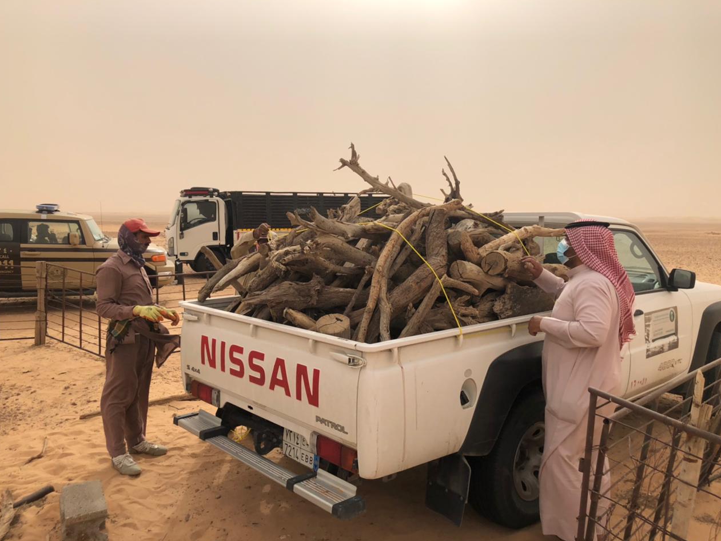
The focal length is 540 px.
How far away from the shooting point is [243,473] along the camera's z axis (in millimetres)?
4069

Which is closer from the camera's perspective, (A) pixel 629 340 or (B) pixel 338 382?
(B) pixel 338 382

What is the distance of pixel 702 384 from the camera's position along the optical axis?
8.11ft

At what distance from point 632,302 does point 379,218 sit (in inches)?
85.1

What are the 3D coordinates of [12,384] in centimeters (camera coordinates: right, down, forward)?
(-394, 129, 613)

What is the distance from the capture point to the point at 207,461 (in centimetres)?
429

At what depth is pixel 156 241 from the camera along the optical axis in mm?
34237

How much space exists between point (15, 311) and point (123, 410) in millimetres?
8374

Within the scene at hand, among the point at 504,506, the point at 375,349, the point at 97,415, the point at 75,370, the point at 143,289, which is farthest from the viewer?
the point at 75,370

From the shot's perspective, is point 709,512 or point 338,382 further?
point 709,512

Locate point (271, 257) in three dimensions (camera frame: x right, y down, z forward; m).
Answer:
(-0.58, -0.09, 3.51)

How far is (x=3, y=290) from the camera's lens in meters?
10.5

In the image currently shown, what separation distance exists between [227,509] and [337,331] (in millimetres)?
1540

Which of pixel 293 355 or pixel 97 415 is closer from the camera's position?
pixel 293 355

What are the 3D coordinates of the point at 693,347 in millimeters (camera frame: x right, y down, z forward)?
(2769, 640, 4492)

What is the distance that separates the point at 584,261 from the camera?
3.02m

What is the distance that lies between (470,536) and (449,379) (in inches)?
44.8

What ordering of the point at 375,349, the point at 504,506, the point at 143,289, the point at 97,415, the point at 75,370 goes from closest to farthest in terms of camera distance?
the point at 375,349, the point at 504,506, the point at 143,289, the point at 97,415, the point at 75,370

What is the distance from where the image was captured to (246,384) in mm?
3258

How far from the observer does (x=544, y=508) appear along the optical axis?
3.13 meters

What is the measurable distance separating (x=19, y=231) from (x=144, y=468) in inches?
327

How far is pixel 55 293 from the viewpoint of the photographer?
10.6m

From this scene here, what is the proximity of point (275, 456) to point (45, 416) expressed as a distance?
2563 millimetres
